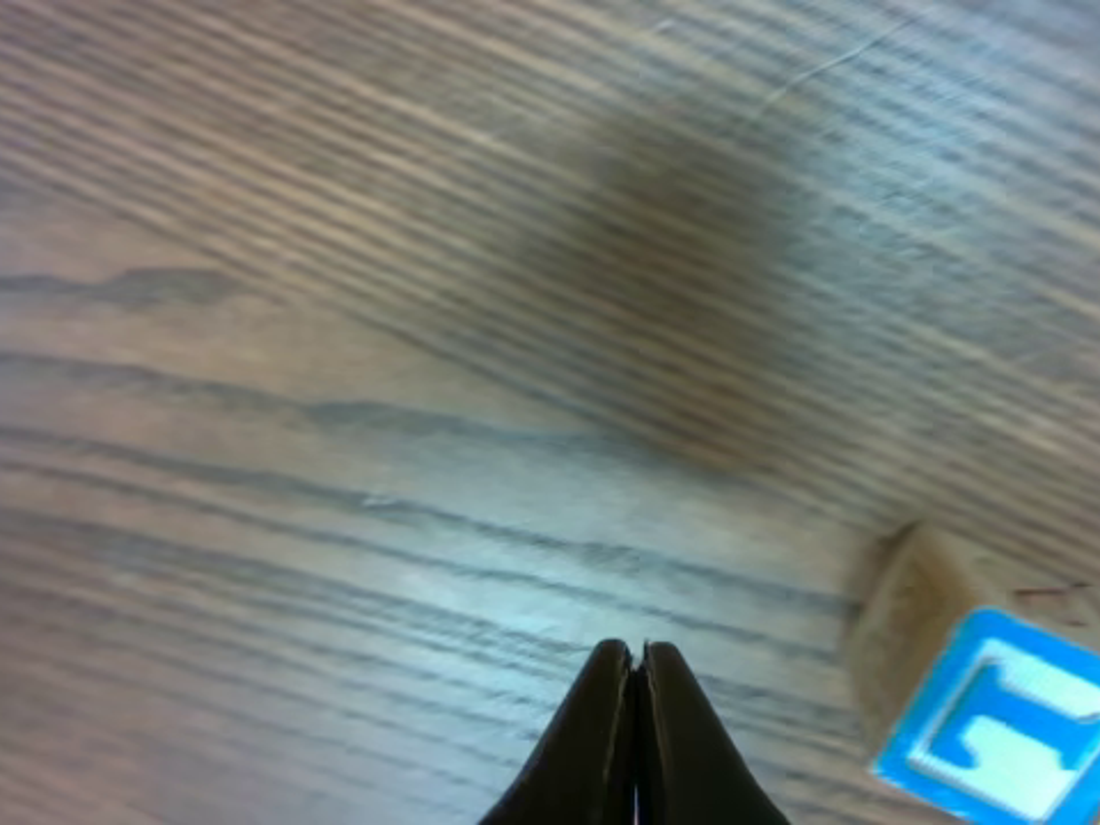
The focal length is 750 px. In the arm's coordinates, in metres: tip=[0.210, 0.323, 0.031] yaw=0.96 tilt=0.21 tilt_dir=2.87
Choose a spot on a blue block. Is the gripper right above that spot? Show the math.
Blue block: pixel (1030, 723)
Where the gripper would land: (649, 556)
Offset right in the picture ≈ 0.053 m
Offset up in the picture ≈ -0.009 m
Picture right, in the arm's axes = (cos(yaw), sin(yaw)) = (cos(0.96), sin(0.96)) = (0.574, 0.819)
Picture up, in the arm's axes = (-sin(yaw), cos(yaw)) = (-0.819, 0.574)
Move = offset right * picture right + offset up * picture up = 0.053 * (0.574, 0.819) + (-0.009) * (-0.819, 0.574) = (0.038, 0.038) m
New position = tip + move = (0.210, 0.323) + (0.038, 0.038) = (0.248, 0.361) m
Length of the move = sqrt(0.038^2 + 0.038^2) = 0.054 m
Lined up (within 0.02 m)? 0.054 >= 0.02, so no
